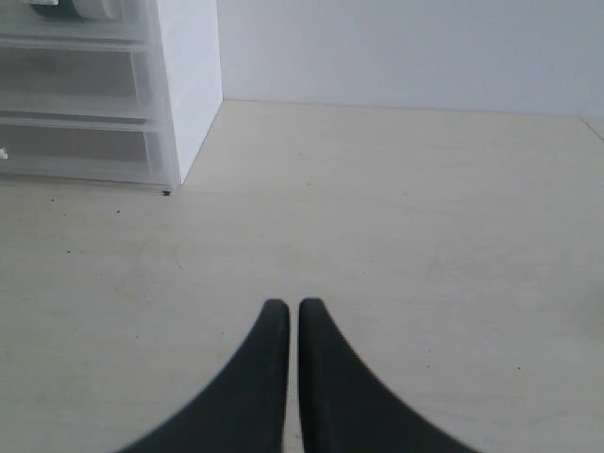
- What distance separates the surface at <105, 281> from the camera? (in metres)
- 0.372 m or so.
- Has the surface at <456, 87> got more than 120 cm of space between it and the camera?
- no
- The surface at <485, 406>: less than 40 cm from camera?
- yes
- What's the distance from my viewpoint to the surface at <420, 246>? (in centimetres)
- The camera is 42.1 cm from the surface at <420, 246>.
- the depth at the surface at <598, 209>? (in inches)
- Maybe 18.9 in.
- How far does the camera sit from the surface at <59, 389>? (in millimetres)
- Roughly 294 mm.
